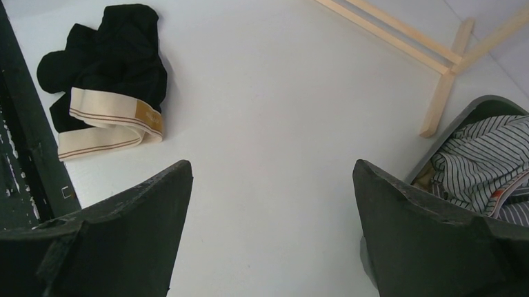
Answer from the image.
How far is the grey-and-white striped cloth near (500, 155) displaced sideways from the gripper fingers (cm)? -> right 27cm
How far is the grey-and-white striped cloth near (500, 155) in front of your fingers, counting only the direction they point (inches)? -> 5in
